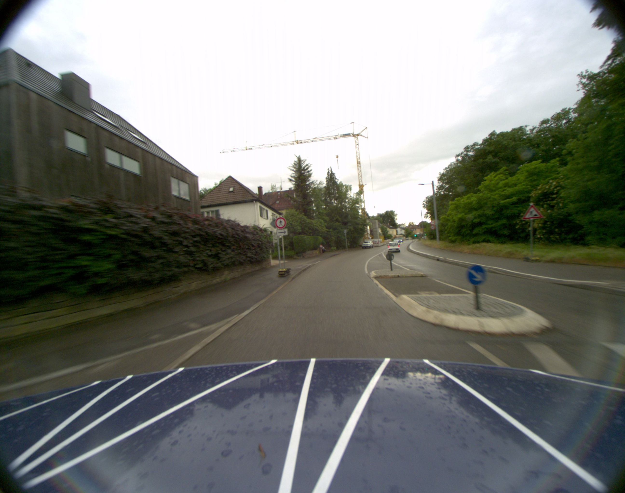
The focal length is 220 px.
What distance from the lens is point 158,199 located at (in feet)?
45.0

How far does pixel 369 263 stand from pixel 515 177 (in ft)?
59.1

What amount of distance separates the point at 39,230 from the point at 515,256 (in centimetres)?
1951

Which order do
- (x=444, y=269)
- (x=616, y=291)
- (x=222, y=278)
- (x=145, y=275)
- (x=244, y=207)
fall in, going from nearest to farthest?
1. (x=145, y=275)
2. (x=616, y=291)
3. (x=222, y=278)
4. (x=444, y=269)
5. (x=244, y=207)

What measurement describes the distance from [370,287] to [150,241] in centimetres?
722

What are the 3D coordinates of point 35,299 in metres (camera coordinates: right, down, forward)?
(-5.15, 0.94, 4.05)

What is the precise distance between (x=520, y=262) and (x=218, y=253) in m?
15.5

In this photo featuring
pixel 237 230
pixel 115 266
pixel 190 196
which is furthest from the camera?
pixel 190 196

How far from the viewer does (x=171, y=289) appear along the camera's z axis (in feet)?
22.2

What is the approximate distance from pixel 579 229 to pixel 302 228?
24039 millimetres

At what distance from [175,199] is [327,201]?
34632 mm

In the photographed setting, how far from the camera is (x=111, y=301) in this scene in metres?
5.04

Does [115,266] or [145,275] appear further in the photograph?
[145,275]

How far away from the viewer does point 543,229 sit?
15.8 m

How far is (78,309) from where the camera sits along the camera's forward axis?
4.50 m

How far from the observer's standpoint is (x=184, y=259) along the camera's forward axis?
7072 millimetres

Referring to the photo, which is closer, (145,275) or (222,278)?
(145,275)

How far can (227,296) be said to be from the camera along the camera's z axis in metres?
7.37

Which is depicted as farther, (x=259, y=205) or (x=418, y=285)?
(x=259, y=205)

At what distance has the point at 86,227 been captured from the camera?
4524mm

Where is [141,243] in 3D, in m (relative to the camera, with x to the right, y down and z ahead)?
(-4.30, -0.13, 5.47)

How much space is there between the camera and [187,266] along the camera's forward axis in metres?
7.24

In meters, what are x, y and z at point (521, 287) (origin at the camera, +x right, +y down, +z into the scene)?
(7.34, 1.35, 7.77)
